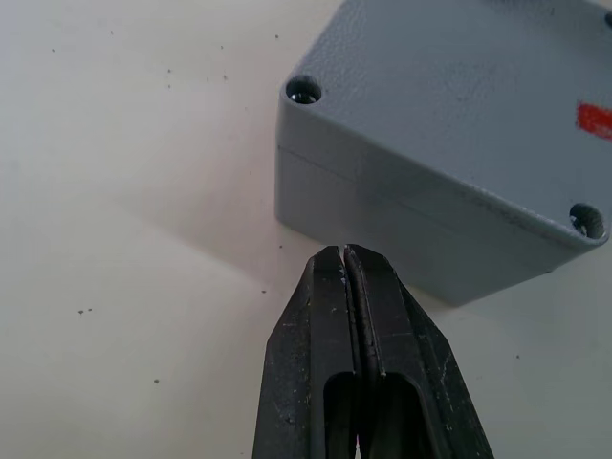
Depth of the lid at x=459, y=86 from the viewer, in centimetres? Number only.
8.4

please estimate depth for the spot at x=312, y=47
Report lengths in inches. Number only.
3.3

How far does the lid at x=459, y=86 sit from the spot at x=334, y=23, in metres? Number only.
0.032

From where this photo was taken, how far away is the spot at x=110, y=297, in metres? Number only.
0.113

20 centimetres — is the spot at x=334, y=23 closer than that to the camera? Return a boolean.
True

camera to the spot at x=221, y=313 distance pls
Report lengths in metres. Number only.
0.112

